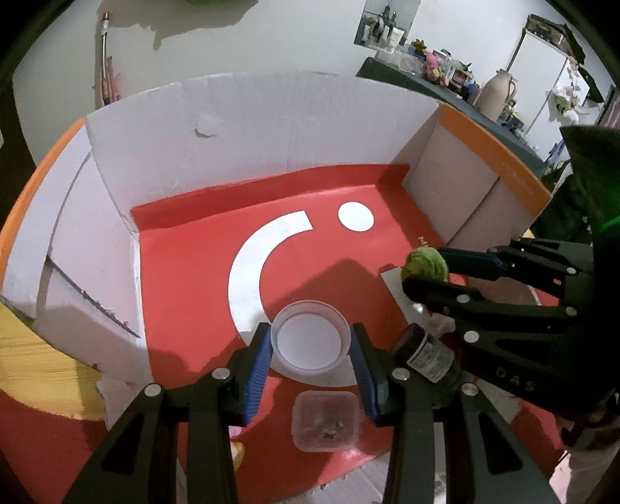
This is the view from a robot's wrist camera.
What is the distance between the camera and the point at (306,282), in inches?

It's about 6.4 in away.

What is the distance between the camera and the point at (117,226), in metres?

I'd say 0.121 m.

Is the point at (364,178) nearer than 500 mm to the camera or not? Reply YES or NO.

YES

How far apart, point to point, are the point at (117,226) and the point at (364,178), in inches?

I get 8.3 in.

